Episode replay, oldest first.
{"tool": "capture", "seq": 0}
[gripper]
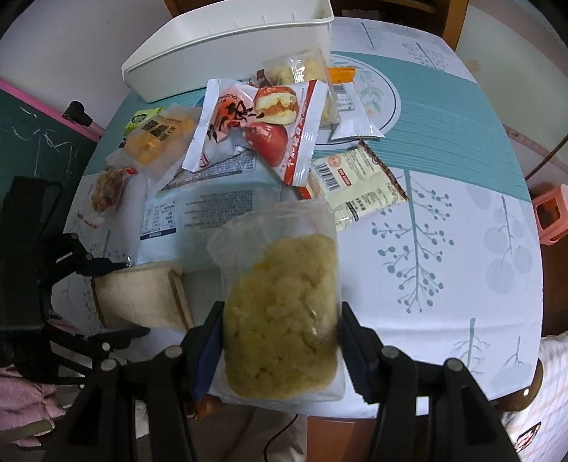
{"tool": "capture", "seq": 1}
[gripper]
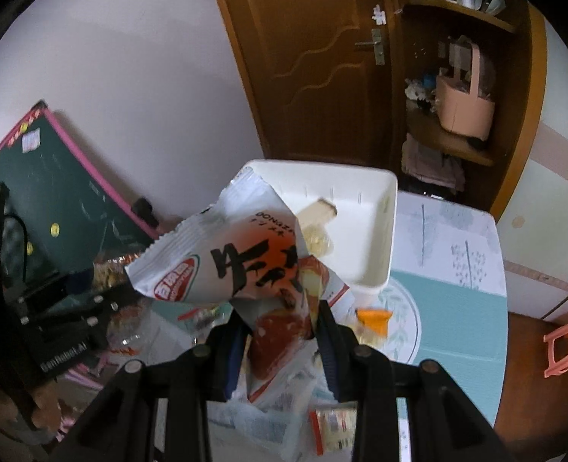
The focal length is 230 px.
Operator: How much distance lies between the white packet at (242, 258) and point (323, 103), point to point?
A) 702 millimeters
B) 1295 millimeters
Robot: B)
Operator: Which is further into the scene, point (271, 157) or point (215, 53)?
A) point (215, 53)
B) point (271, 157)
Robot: B)
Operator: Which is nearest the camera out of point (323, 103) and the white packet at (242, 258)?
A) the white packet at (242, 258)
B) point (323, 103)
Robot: A)
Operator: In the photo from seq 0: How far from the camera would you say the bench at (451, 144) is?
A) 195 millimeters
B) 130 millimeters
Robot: A)
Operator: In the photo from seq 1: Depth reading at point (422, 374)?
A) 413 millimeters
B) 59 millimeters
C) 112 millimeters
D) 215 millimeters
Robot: B)
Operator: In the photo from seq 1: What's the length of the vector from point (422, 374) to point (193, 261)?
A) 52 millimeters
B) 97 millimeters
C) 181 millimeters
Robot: B)
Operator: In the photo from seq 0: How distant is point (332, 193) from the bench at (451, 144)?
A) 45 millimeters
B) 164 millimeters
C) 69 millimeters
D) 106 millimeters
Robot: B)
